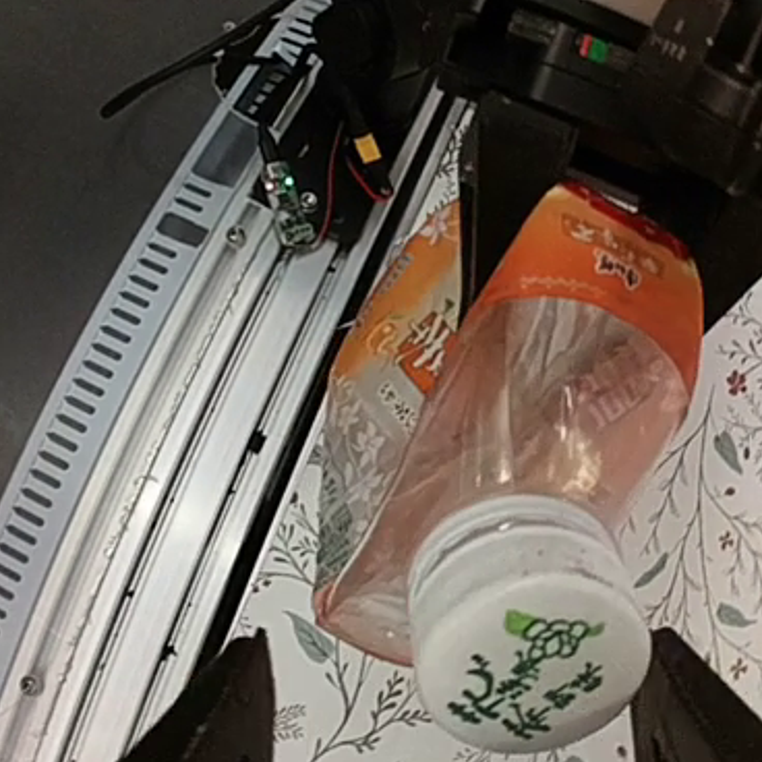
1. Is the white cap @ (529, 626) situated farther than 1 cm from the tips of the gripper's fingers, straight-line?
yes
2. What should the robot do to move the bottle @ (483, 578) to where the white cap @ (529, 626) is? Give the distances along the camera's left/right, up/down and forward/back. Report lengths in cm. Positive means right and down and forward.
(0.5, 0.5, -0.2)
